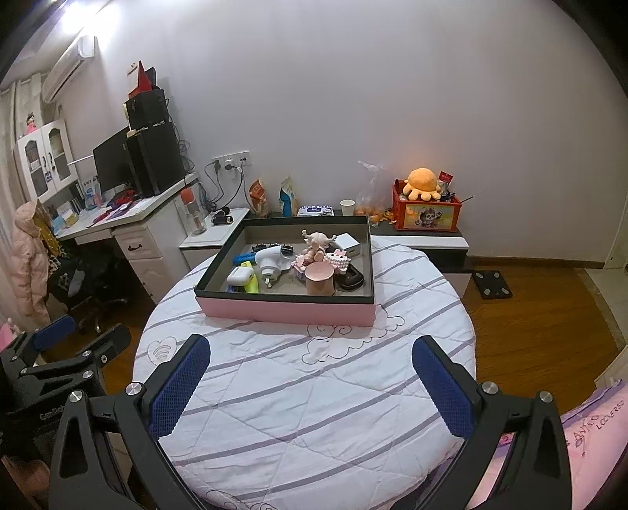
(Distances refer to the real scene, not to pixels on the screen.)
Distance between the spot at 450,194 and the spot at 251,141 please
Round it.
Answer: The distance from the spot at 450,194 to the spot at 251,141 is 108 centimetres.
What's the as-the-crow-flies distance from the spot at 143,297 to the spot at 404,406? Round it.
Answer: The direct distance between the spot at 143,297 and the spot at 404,406 works out to 193 centimetres.
Locate the quilted round worktop with one point.
Answer: 306,392
Find a pink box. Give the pixel, then the depth in cm.
Answer: 287,312, 35 centimetres
